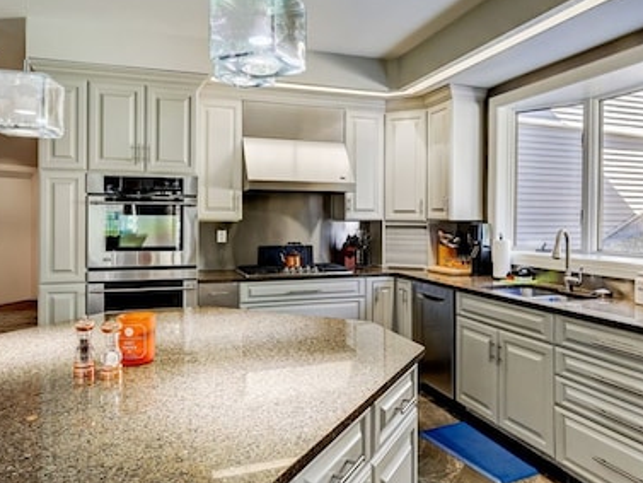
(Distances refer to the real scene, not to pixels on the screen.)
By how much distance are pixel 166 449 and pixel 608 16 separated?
2808 mm

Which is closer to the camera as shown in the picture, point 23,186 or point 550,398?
point 550,398

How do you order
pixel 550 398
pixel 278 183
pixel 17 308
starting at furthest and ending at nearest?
pixel 17 308 → pixel 278 183 → pixel 550 398

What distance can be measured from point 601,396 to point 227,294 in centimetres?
246

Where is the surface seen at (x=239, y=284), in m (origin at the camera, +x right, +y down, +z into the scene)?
(-0.60, 0.31, 3.80)

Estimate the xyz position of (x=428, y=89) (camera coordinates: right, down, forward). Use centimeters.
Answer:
(89, -125, 409)

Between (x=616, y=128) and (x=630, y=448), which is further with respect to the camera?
(x=616, y=128)

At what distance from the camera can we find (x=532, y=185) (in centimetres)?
384

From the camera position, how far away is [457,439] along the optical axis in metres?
3.10

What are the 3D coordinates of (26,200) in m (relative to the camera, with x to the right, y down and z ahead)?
(-4.21, -0.60, 7.33)

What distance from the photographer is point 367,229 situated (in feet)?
15.3

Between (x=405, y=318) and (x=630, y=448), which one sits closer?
(x=630, y=448)

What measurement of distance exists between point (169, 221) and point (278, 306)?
1.02 meters

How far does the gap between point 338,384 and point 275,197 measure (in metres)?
3.21

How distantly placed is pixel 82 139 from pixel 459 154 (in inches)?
110

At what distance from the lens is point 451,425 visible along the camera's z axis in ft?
10.8

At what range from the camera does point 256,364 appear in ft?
5.13

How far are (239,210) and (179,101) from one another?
0.94m

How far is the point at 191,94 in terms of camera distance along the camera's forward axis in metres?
3.72

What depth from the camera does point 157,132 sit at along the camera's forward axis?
3665 millimetres

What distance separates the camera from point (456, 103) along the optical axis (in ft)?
13.0

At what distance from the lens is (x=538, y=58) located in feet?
10.6

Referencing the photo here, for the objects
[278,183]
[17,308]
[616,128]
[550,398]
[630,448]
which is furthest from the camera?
[17,308]
